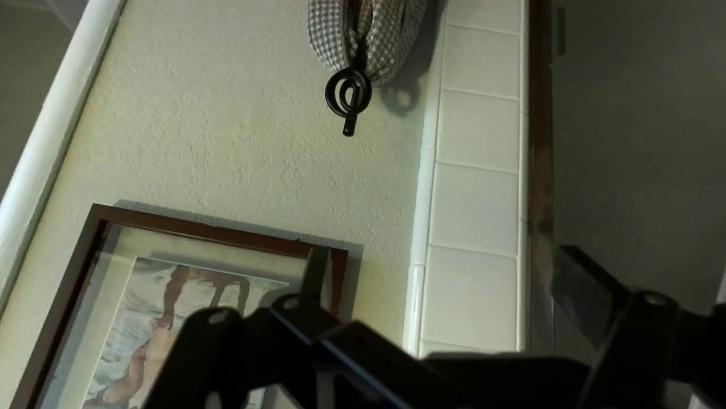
distance the surface at (393, 42) and the surface at (264, 318)
[centimetres] Digits only. Answer: 44.0
Work out how far the surface at (195, 281) is from the camera's viewpoint. [centimetres] Digits only. Answer: 46.1
Which is closer to the camera if you compare the surface at (264, 318) and the surface at (393, 42)? Answer: surface at (264, 318)
please estimate depth for the surface at (103, 48)
[centimetres] Digits only. Answer: 56.7
i need the depth for the surface at (150, 196)
[centimetres] Digits only. Answer: 50.8
What's the range from the camera to the surface at (164, 164) in centimetres? Digits only. Answer: 52.3
